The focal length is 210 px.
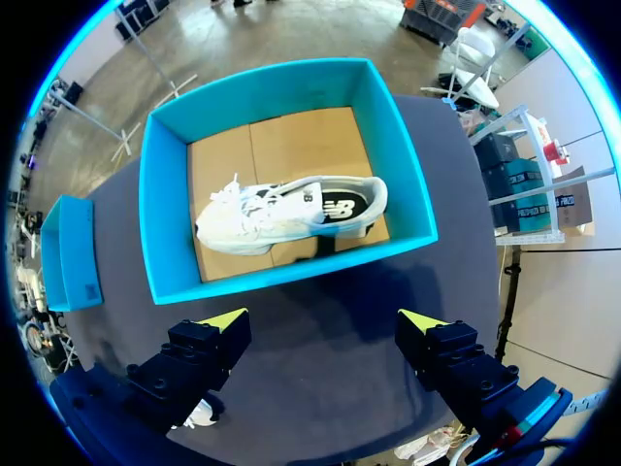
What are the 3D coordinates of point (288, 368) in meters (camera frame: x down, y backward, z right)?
(0.251, -0.336, -0.068)

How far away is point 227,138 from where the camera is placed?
1.100 ft

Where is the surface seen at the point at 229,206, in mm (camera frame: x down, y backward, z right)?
(-44, -256, -129)

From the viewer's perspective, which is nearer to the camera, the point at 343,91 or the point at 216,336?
the point at 216,336

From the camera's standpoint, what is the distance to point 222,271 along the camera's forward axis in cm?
32.9

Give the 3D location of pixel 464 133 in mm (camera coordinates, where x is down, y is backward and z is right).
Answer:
(-282, -398, 376)

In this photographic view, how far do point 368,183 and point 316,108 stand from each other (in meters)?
0.222

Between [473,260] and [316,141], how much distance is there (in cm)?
43.3

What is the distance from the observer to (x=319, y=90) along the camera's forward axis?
295 millimetres

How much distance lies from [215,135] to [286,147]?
155 mm

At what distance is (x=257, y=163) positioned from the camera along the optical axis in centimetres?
34.1

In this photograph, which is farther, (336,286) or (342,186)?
(336,286)

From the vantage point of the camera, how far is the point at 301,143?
350 mm

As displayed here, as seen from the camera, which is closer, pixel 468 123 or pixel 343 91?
pixel 343 91

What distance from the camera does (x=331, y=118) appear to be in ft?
1.170

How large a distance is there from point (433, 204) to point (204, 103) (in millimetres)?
467

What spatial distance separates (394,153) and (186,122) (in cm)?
35.6

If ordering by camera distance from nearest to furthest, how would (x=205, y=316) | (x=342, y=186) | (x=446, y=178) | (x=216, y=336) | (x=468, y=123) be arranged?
(x=216, y=336) → (x=342, y=186) → (x=205, y=316) → (x=446, y=178) → (x=468, y=123)

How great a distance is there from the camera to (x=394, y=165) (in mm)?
277

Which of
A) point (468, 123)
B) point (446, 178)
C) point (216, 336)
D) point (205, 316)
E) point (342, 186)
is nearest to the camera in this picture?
point (216, 336)

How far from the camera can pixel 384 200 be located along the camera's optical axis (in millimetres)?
243

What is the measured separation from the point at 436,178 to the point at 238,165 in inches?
15.84

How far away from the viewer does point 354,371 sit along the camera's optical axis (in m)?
0.347
